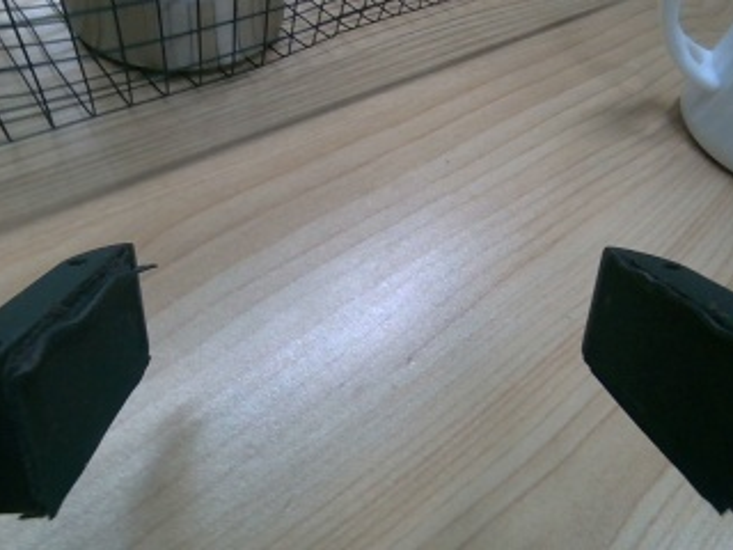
What's the distance between the point at x=248, y=459 and the point at x=566, y=491, in cm? Format: JSON
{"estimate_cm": 8.2}
How far into the scene is the point at x=369, y=411, counting from the camera, in cm? Format: JSON
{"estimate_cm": 13.2}
Measure how far the point at x=537, y=44 and the point at x=369, y=411 are from each other. Measure in cm. Format: JSON
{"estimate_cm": 20.6}
